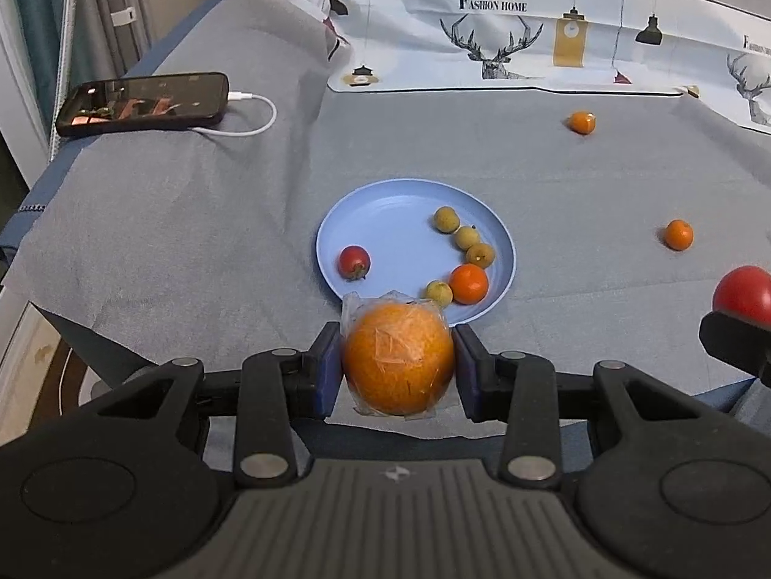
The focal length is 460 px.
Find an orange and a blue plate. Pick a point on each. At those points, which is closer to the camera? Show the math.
Orange: pixel (398, 354), depth ≈ 12.1 cm
Blue plate: pixel (388, 215), depth ≈ 49.9 cm
Compare the depths: 12.1 < 49.9
Closer to the camera: orange
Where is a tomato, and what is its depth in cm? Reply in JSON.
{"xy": [748, 290], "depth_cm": 12.5}
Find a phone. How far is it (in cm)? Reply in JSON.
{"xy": [174, 100], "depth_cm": 35.6}
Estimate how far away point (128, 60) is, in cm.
77.9
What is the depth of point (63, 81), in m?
0.583
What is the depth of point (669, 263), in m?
0.480
